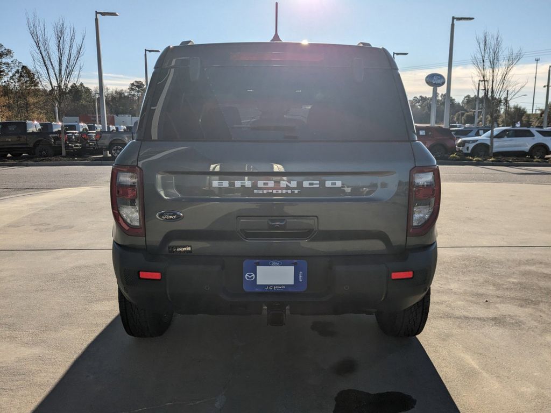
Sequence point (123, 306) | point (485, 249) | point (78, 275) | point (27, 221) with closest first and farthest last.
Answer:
point (123, 306), point (78, 275), point (485, 249), point (27, 221)

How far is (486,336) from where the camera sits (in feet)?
11.2

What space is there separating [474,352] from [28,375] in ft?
9.56

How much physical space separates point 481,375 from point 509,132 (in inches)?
911

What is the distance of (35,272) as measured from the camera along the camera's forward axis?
4852mm

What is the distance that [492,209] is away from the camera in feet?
28.2

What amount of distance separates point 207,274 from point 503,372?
197cm

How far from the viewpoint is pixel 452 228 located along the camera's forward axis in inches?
274

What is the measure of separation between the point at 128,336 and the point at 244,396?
1218mm

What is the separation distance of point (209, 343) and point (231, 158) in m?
1.49

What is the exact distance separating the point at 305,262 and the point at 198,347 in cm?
119

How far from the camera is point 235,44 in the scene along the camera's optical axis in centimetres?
290

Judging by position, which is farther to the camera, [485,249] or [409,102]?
[485,249]

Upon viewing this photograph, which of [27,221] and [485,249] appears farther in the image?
[27,221]

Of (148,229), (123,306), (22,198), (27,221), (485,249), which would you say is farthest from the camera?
(22,198)

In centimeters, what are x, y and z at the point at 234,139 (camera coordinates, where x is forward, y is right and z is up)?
(267, -24, 39)

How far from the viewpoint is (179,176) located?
2.56 meters

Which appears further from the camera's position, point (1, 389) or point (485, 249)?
point (485, 249)

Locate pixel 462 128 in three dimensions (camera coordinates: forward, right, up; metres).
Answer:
(30.39, 12.24, 5.09)

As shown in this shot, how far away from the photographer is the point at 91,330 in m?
3.51

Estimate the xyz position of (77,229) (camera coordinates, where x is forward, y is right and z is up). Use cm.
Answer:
(686, -292, -34)

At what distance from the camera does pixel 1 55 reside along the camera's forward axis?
166 ft

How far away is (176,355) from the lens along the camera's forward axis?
3137mm
